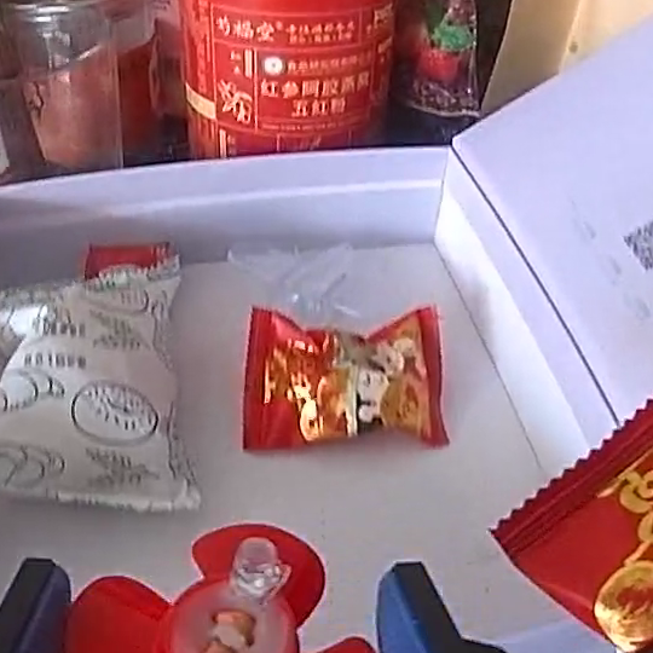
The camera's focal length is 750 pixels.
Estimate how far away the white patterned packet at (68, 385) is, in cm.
27.5
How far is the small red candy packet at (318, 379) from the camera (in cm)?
30.1
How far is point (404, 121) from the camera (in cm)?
39.8
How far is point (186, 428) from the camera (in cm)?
30.1
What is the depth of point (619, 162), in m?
0.264
